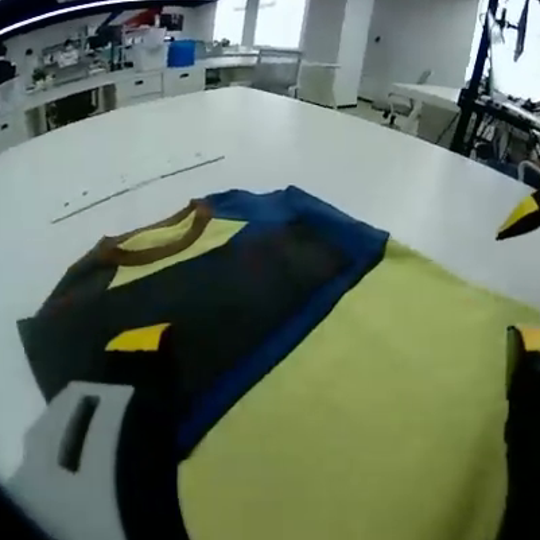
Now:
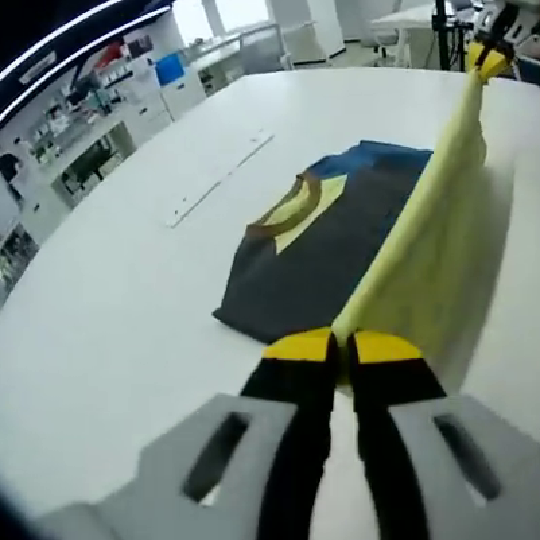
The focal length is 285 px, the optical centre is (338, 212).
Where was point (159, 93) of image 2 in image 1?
[161, 72]
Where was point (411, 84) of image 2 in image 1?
[415, 155]
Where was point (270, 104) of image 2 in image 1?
[243, 121]
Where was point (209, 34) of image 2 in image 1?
[238, 40]
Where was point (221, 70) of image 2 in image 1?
[231, 77]
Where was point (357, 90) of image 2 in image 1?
[348, 141]
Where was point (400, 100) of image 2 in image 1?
[396, 169]
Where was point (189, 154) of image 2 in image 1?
[130, 141]
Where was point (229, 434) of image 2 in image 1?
on the gripper
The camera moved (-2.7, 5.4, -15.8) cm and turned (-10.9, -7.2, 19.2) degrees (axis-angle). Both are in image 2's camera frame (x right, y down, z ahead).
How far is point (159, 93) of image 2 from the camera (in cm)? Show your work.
In image 1: (161, 72)
Lens distortion: too large to triangulate
Depth by eye ≈ 188.5 cm
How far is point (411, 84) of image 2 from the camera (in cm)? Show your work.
In image 1: (415, 155)
Lens distortion: too large to triangulate
Depth by eye ≈ 67.4 cm
